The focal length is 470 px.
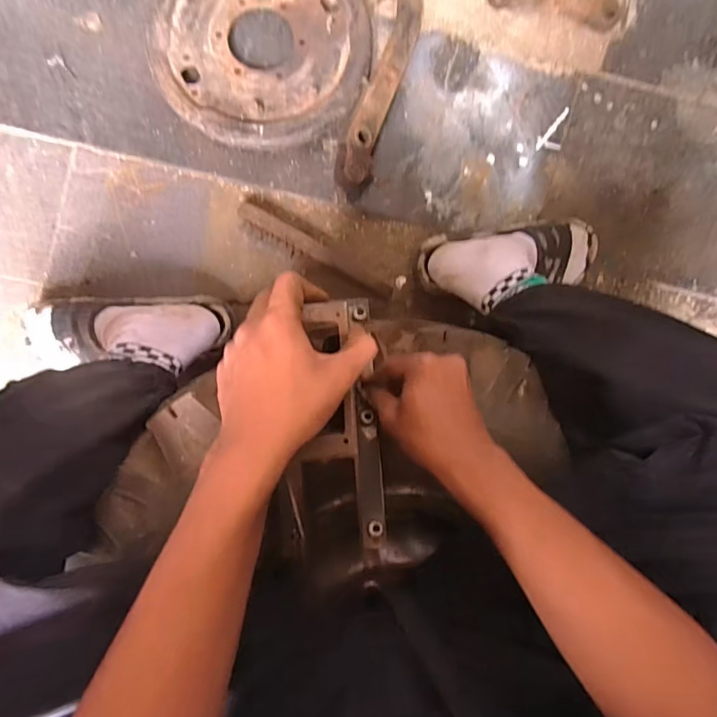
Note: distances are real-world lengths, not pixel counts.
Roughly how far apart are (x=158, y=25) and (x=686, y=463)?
765 mm

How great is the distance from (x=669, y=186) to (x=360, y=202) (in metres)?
0.455

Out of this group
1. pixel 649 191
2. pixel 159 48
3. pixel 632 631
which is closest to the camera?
pixel 632 631

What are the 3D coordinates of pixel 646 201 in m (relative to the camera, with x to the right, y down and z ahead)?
(0.426, -0.232, 0.665)

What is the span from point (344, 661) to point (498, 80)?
738mm

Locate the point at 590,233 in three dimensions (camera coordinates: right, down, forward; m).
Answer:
(0.325, -0.175, 0.633)

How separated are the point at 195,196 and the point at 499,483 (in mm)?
550

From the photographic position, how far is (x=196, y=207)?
0.654 m

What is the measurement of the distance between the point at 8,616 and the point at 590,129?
2.758 ft

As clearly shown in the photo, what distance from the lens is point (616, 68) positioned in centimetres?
65.7

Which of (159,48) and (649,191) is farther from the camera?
(649,191)

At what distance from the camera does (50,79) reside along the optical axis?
2.043 feet

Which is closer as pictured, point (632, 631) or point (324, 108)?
point (632, 631)

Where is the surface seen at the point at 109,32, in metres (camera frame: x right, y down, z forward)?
(-0.329, -0.433, 0.626)

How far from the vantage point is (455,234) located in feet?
2.181

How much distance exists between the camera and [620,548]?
1.296 feet

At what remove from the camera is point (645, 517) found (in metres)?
0.381

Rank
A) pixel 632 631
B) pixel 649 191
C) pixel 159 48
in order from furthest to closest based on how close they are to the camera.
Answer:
1. pixel 649 191
2. pixel 159 48
3. pixel 632 631

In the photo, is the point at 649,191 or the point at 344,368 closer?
the point at 344,368

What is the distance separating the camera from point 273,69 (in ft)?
2.073

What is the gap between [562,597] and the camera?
1.061 ft

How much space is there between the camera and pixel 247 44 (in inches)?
25.27

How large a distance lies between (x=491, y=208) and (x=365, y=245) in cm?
19.0
